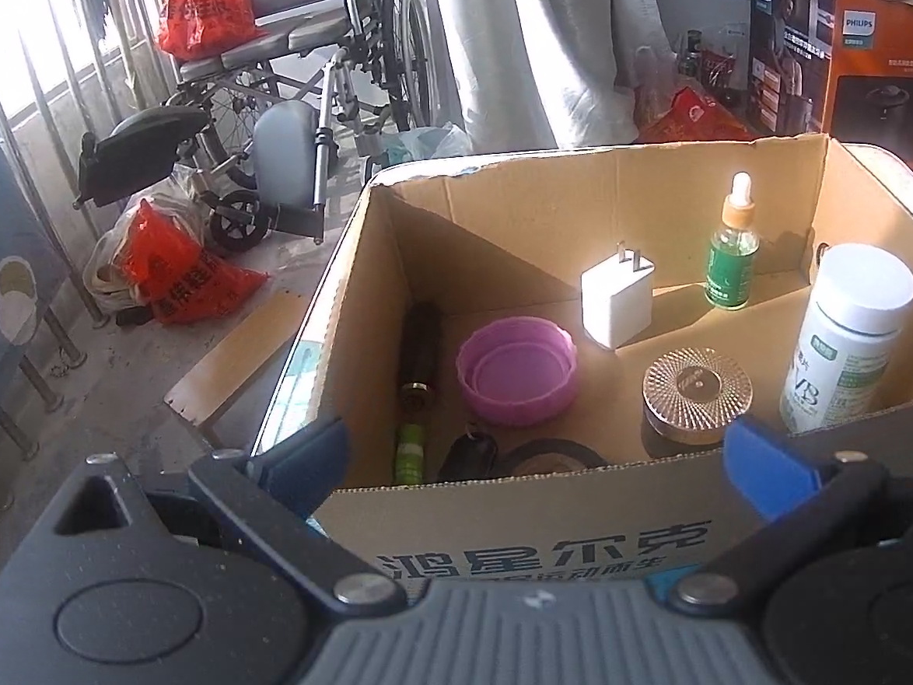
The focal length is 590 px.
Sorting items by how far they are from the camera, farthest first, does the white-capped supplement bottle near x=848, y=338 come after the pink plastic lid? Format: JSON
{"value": "yes"}
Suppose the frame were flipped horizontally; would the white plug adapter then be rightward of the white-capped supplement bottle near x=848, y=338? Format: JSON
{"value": "yes"}
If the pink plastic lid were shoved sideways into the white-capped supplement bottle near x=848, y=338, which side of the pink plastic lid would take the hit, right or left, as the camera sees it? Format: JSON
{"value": "right"}
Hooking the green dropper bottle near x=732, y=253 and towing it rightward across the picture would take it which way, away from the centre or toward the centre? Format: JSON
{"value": "away from the centre"}
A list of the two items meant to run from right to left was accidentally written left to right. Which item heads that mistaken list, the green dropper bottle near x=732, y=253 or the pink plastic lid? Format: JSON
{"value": "the pink plastic lid"}
